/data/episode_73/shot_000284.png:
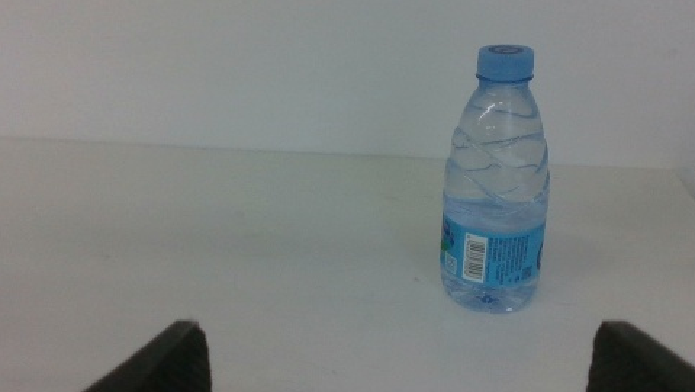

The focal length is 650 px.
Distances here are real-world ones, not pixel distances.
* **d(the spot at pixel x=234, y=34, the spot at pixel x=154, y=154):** 15.5 cm.
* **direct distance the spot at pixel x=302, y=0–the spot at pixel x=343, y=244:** 23.5 cm.
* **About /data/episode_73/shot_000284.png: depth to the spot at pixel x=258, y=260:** 48.1 cm.
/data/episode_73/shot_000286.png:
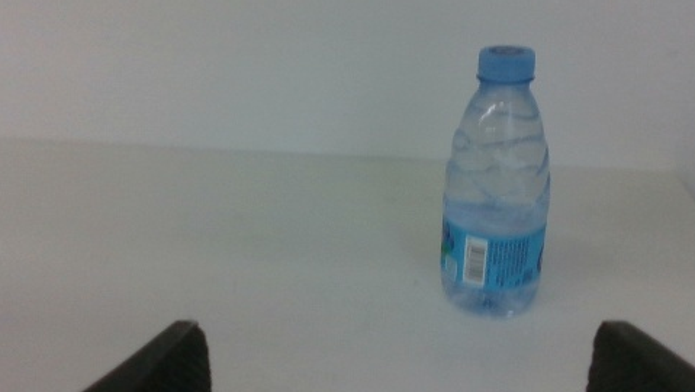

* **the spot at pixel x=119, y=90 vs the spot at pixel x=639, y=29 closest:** The spot at pixel x=639, y=29.
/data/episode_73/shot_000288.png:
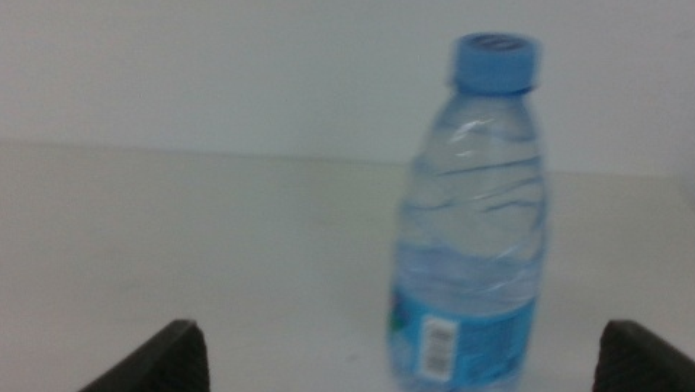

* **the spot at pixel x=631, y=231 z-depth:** 44.8 cm.
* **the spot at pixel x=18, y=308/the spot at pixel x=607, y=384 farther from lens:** The spot at pixel x=18, y=308.
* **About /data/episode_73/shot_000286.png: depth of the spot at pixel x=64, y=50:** 64.6 cm.
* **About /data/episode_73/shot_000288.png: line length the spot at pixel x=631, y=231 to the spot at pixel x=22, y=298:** 38.5 cm.
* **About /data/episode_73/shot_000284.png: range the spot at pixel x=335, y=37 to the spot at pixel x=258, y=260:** 23.6 cm.
